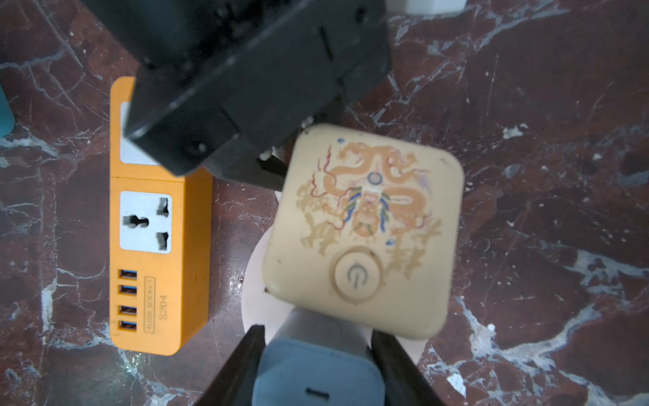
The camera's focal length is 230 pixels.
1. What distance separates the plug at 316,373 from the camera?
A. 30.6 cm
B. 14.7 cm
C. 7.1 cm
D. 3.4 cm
C.
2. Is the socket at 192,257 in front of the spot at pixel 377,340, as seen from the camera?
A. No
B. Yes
A.
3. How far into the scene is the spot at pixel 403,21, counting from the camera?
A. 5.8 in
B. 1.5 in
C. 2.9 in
A.
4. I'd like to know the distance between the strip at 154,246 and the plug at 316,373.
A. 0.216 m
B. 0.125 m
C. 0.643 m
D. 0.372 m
B.
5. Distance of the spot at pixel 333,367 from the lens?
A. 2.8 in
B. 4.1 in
A.
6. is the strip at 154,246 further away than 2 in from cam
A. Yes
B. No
A.
